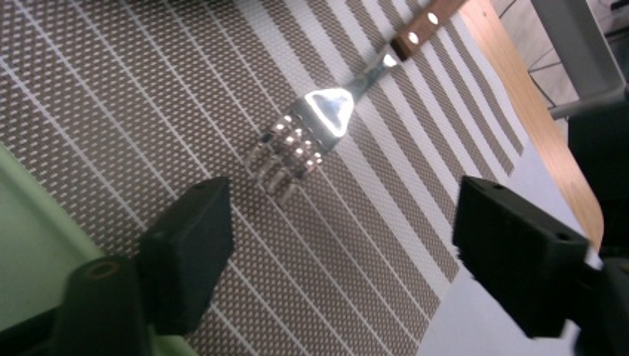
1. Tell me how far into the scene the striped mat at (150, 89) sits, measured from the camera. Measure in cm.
9.7
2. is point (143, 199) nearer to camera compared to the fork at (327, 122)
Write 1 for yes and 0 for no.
1
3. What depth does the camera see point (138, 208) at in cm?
9.1
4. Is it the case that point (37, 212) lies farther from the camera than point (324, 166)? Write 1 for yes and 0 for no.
0
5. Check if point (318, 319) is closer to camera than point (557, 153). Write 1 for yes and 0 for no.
1
